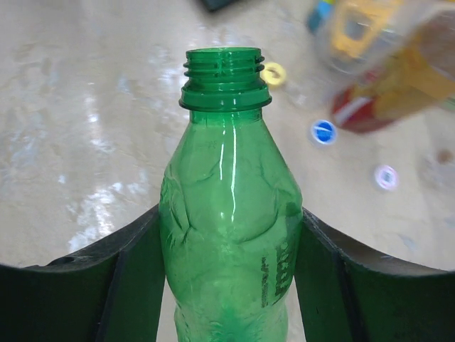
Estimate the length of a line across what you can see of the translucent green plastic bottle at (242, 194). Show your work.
True span ≈ 5.7 cm
Opposite edges: (160, 194), (301, 194)
Span in the image = 301 - 160 = 141 px
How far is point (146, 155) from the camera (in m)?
0.30
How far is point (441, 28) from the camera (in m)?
0.21
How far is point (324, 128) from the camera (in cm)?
32.5
